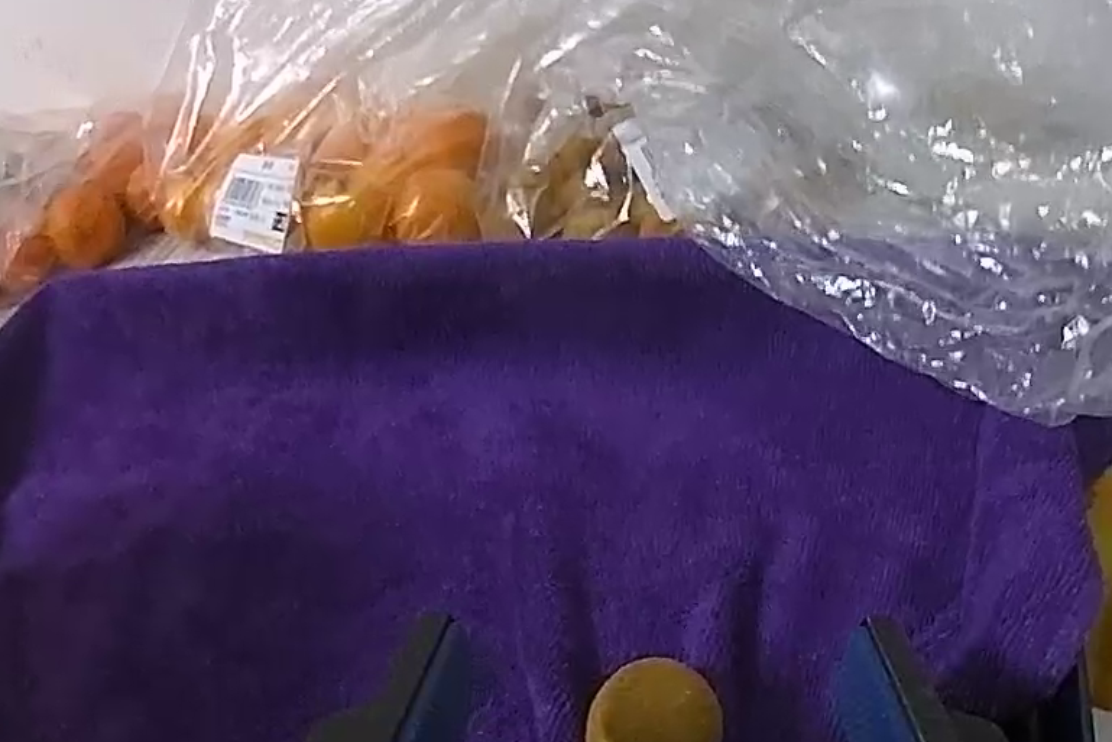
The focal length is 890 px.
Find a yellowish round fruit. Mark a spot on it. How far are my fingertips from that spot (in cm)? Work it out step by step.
Where the fingertips would meet: at (662, 656), depth ≈ 12.9 cm
Yellowish round fruit: at (652, 723), depth ≈ 14.4 cm
Forward = object depth - fingertip depth = 14.4 - 12.9 = 1.5 cm
Right of the fingertips ≈ -0.2 cm
Down from the fingertips ≈ 1.6 cm
Total distance = √(forward² + right² + down²) = √(1.5² + (-0.2)² + 1.6²) = 2.2 cm
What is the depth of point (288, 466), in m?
0.235
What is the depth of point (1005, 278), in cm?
18.7
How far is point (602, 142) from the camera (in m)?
0.265
